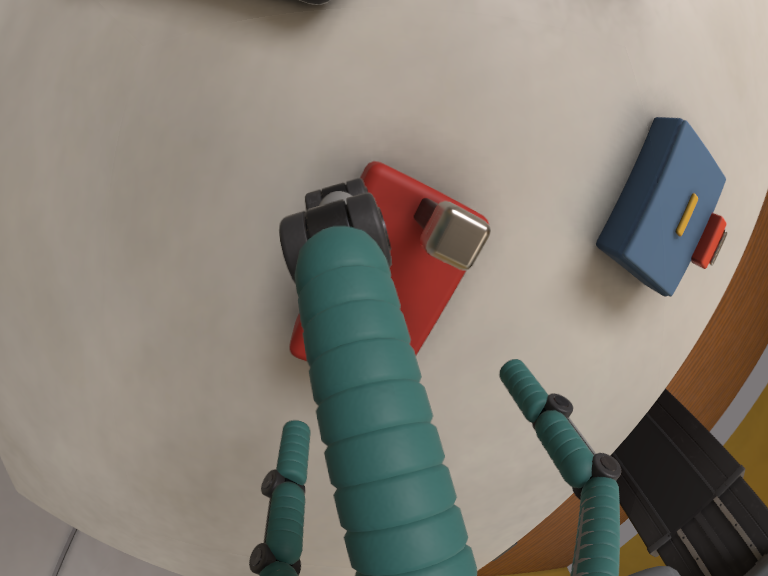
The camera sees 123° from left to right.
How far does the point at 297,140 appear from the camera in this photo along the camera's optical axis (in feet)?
0.780

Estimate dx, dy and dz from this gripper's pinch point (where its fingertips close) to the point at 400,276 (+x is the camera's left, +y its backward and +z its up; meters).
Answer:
(-0.009, -0.059, 0.038)

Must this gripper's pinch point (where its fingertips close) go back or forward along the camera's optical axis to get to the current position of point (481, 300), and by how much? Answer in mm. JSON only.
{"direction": "forward", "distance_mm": 130}

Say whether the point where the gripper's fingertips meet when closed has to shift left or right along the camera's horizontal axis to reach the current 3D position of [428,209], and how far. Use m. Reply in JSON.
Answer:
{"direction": "right", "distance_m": 0.023}

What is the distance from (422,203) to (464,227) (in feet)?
0.201

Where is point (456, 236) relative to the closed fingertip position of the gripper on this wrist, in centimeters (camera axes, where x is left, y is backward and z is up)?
(-3.0, 1.8, 5.3)

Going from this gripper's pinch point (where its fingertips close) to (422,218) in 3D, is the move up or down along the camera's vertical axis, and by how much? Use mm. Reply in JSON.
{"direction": "up", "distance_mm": 69}

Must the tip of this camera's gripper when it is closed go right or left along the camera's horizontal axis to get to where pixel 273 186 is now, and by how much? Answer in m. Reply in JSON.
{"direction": "left", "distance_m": 0.084}

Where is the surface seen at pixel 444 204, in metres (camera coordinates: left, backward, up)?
(-0.028, -0.159, 0.038)

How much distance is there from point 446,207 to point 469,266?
3.0 cm

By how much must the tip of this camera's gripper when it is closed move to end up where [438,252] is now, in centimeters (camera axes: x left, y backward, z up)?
(-2.3, 1.5, 4.6)

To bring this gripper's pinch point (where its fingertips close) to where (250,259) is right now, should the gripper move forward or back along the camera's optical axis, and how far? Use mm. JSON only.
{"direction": "forward", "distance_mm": 95}

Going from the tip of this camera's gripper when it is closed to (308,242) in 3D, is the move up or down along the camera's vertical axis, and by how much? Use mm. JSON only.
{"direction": "up", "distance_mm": 38}

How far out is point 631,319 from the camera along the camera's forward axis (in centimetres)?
33.5

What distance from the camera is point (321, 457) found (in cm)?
36.0

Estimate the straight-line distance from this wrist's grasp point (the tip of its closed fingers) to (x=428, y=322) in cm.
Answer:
8.1

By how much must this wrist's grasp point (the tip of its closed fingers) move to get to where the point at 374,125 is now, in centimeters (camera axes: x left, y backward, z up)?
(0.9, -6.6, 14.8)

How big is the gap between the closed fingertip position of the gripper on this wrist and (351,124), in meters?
0.163

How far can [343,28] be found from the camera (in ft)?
0.683
